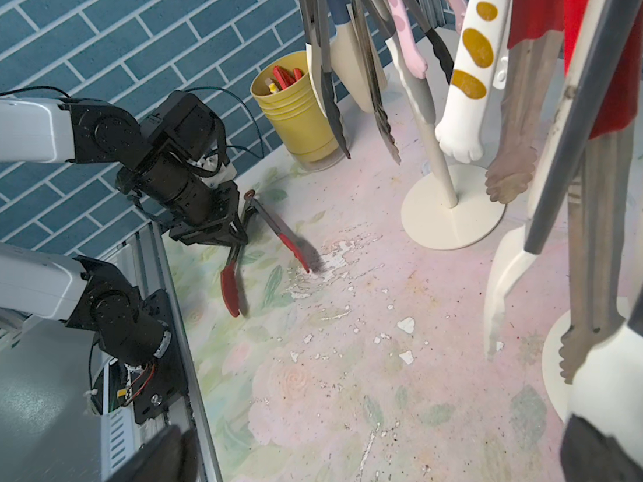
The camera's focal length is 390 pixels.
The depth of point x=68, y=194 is 75.4 cm.
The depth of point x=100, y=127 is 43.8 cm.
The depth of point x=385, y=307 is 47.8 cm.
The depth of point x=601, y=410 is 12.4 cm.
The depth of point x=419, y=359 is 42.1 cm.
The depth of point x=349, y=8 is 33.8 cm.
